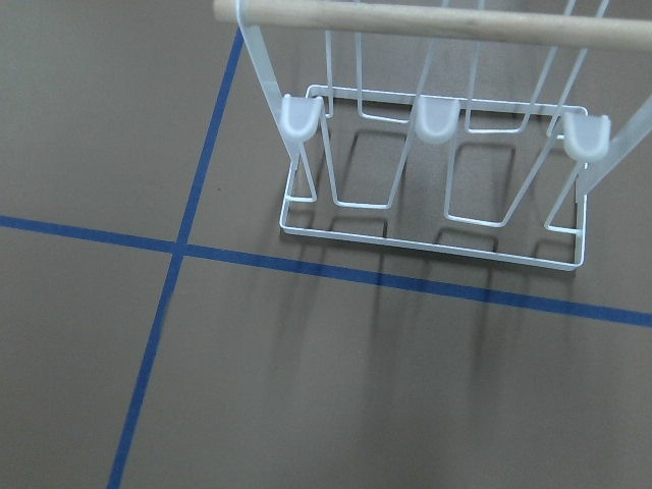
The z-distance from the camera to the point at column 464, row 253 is 36 cm.
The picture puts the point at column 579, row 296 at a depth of 35 cm.
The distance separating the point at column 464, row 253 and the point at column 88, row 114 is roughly 36 cm.
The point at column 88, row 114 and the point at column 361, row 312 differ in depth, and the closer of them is the point at column 361, row 312.
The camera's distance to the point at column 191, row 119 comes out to 43 cm.
